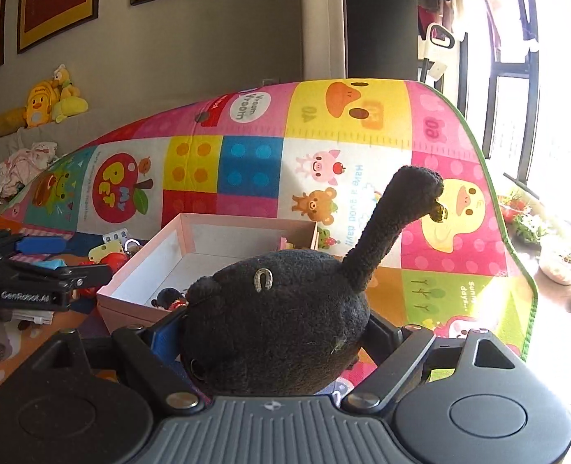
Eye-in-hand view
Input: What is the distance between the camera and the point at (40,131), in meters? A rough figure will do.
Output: 1.10m.
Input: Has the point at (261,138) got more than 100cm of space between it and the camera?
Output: No.
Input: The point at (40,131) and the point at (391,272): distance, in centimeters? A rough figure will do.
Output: 161cm.
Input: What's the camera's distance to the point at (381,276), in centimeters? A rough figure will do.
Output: 43cm.
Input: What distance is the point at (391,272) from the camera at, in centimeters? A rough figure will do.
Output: 43cm.
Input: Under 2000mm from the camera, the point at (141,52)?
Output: Yes.
